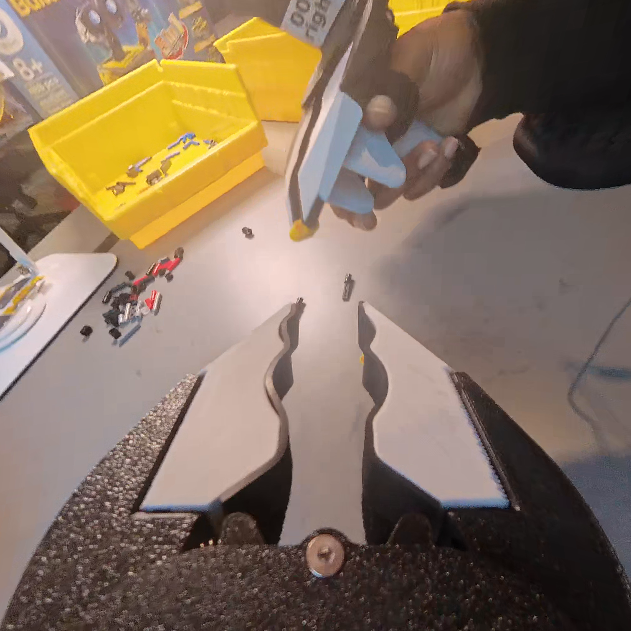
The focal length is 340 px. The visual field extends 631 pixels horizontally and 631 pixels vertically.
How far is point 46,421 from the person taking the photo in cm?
28.1

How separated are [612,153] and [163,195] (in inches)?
15.86

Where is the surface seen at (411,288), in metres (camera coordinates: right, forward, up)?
(0.072, 0.245, 0.017)

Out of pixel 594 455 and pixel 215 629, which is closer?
pixel 215 629

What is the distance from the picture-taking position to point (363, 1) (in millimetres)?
198

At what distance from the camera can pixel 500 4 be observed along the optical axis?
8.85 inches

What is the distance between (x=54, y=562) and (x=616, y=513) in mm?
190

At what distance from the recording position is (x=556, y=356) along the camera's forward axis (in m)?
0.179

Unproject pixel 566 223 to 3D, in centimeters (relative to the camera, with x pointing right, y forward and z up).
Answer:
(18.1, 23.6, 6.4)

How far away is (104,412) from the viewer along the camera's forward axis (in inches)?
10.47

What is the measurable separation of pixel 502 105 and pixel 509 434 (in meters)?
0.273

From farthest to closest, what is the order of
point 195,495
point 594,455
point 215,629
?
point 594,455, point 195,495, point 215,629

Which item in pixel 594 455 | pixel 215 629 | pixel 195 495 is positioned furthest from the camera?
pixel 594 455

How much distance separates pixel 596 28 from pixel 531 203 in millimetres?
106

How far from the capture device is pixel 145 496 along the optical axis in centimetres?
6.3

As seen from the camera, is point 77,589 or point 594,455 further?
point 594,455

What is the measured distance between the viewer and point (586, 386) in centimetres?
16.3

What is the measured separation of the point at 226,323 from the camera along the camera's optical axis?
0.288 metres

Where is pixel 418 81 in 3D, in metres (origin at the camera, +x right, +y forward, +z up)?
(0.065, 0.218, 0.142)

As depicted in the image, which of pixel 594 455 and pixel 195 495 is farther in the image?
pixel 594 455

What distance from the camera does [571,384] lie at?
167mm

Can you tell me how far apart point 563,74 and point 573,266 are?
0.138m

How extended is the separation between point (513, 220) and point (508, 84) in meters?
0.092
